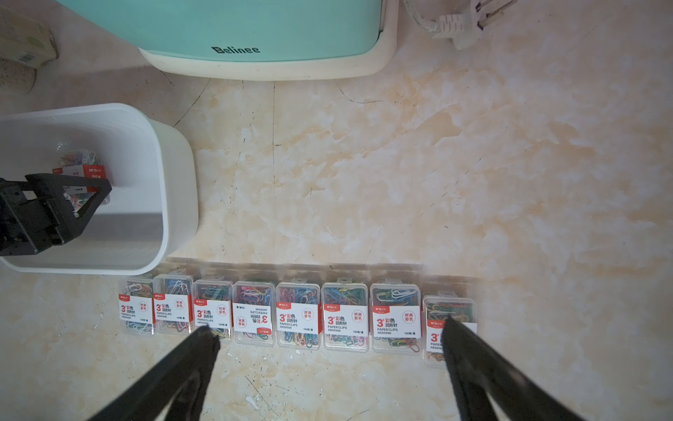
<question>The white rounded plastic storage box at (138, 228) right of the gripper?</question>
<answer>no</answer>
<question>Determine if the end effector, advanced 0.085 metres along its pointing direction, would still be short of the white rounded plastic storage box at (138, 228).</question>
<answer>yes</answer>
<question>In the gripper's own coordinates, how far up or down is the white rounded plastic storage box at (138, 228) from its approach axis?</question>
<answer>0.082 metres down</answer>
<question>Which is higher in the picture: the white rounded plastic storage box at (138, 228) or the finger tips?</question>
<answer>the white rounded plastic storage box at (138, 228)</answer>
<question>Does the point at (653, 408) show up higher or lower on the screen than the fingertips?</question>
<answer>lower</answer>
